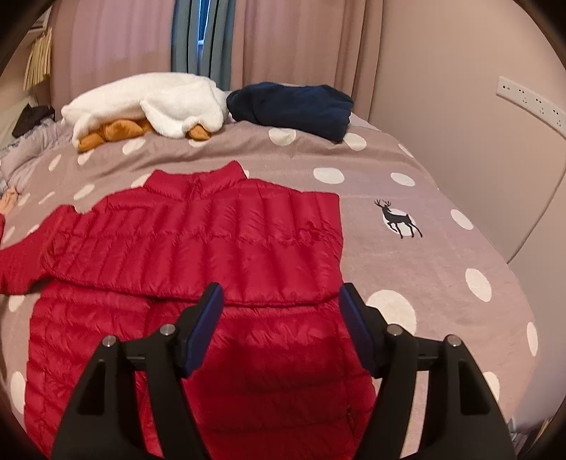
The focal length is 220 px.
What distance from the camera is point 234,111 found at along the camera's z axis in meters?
0.508

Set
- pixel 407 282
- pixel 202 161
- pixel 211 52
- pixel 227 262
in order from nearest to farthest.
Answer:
1. pixel 227 262
2. pixel 407 282
3. pixel 202 161
4. pixel 211 52

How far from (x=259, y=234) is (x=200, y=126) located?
36.2cm

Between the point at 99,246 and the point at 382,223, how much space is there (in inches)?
16.97

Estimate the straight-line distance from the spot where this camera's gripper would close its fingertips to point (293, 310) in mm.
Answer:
67

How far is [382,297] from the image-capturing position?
0.231 m

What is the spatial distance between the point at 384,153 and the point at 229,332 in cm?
57.2

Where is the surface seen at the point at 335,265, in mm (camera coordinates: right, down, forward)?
(53, 34, 219)

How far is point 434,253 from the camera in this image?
11.36 inches

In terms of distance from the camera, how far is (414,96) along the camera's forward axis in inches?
32.54

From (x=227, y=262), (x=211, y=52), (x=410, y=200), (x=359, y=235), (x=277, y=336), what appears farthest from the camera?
(x=211, y=52)

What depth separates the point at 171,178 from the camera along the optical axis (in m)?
0.337

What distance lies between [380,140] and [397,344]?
0.625 metres

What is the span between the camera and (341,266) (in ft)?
0.870

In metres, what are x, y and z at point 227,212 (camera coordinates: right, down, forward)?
(-0.071, -0.025, 0.268)

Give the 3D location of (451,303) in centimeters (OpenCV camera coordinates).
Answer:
(23.0, 9.8, 22.0)

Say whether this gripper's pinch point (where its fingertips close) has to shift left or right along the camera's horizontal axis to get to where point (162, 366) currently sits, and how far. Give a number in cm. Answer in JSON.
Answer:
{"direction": "left", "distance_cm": 4.1}

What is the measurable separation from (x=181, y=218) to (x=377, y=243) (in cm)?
27.2

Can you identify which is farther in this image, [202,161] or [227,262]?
[202,161]

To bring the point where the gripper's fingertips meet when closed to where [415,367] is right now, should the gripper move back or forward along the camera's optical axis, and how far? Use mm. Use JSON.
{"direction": "back", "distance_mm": 77}

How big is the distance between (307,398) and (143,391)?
0.435 ft

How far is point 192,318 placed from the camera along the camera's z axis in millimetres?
82

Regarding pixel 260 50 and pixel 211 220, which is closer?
pixel 211 220

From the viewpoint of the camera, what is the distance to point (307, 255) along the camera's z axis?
0.225 m

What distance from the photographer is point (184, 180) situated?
339 mm

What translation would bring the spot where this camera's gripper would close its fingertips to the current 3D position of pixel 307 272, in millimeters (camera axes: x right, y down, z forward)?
(22, 3, 79)
